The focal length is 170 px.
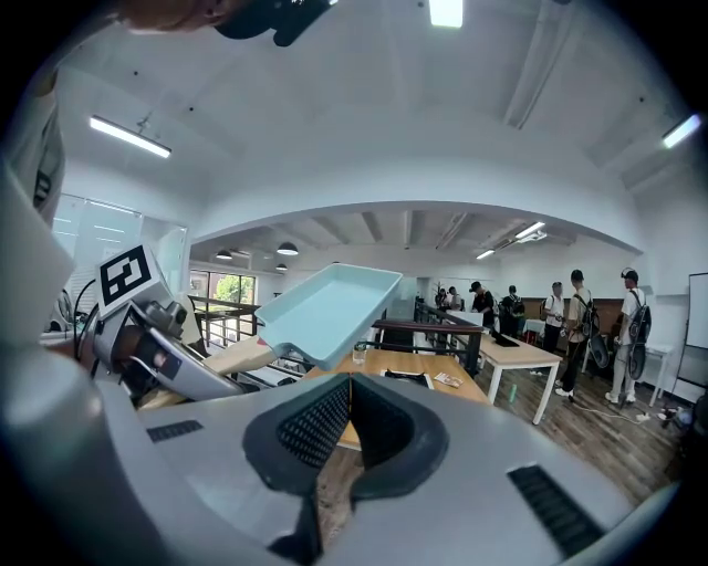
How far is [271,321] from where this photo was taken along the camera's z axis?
0.252 metres

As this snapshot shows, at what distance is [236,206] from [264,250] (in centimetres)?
415.5

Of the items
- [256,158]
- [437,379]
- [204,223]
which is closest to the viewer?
[437,379]

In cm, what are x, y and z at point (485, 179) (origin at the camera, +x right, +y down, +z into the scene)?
(129.4, -108.3, 123.7)

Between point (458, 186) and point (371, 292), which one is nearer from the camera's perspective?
point (371, 292)

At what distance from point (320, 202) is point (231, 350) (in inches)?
71.40

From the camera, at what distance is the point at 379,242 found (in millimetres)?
6574

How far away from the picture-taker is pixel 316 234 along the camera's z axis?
5720 mm

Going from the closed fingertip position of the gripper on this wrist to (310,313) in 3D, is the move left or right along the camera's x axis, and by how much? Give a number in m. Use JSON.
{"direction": "left", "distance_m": 0.068}

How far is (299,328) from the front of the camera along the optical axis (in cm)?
24.1

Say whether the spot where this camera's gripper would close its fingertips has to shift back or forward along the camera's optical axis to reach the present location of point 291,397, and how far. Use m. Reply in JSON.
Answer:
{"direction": "back", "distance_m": 0.042}

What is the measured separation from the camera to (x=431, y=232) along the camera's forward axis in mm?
5265

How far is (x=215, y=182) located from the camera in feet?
7.791

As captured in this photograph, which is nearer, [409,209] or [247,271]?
[409,209]

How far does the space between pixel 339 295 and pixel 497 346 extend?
205.0cm

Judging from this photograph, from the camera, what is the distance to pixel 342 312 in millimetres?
268

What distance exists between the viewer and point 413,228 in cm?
515.9

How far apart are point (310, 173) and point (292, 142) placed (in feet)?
2.758

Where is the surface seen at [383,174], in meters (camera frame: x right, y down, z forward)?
(0.290, -1.173, 1.507)

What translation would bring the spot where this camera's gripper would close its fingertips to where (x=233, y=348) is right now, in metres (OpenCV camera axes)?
(-0.133, 0.017, 0.056)

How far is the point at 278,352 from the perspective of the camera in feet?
0.608

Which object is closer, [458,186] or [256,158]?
[458,186]

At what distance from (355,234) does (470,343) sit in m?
5.314

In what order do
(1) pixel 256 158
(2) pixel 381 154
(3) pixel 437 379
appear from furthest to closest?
(1) pixel 256 158 > (2) pixel 381 154 > (3) pixel 437 379

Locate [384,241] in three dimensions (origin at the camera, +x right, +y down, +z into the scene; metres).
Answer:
(1.181, -1.877, 6.513)

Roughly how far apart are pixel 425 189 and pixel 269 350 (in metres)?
1.752

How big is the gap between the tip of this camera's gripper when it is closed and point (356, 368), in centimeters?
100.2
